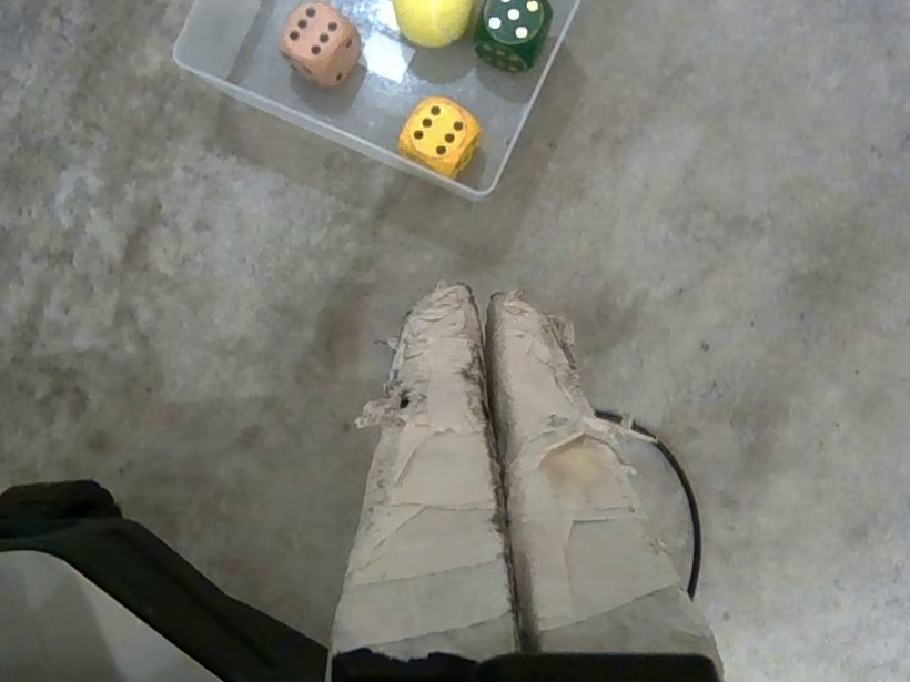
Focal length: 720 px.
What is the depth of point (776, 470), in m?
0.579
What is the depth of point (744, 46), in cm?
58.1
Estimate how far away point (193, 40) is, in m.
0.550
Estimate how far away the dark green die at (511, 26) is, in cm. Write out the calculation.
Actual span ≈ 5.3 cm
Edges: (478, 15), (544, 37)
Span in pixels = √((544 − 478)² + (37 − 15)²) = 70 px
Depth = focal length × actual span / span in pixels = 720 × 5.3 / 70 = 54.5 cm
